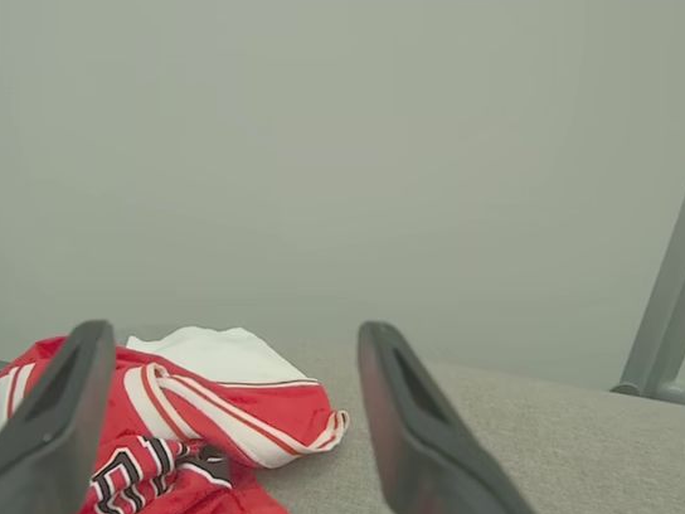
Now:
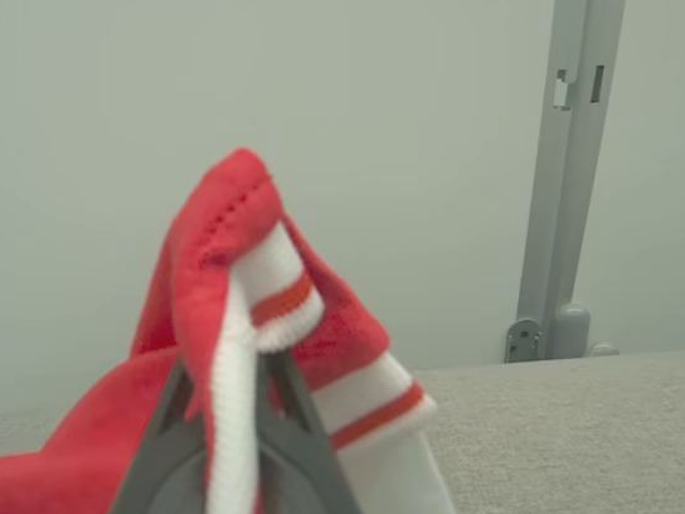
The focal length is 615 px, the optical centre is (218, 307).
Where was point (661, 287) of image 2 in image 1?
out of view
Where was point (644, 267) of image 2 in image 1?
out of view
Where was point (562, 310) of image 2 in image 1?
[664, 386]
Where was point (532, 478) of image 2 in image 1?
[589, 444]
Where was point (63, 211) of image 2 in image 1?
[260, 201]
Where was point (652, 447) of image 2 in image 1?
out of view
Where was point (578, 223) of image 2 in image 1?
out of view
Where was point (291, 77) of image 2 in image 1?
[472, 136]
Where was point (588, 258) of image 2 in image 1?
out of view
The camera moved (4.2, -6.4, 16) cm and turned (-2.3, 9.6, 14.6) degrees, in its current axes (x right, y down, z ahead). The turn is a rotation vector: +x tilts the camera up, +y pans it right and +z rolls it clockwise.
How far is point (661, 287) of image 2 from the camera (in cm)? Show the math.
Match in image 1: out of view, so can't triangulate
Depth by eye ≈ 67.5 cm
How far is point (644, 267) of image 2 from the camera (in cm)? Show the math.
Match in image 1: out of view, so can't triangulate
Depth by eye ≈ 66.5 cm
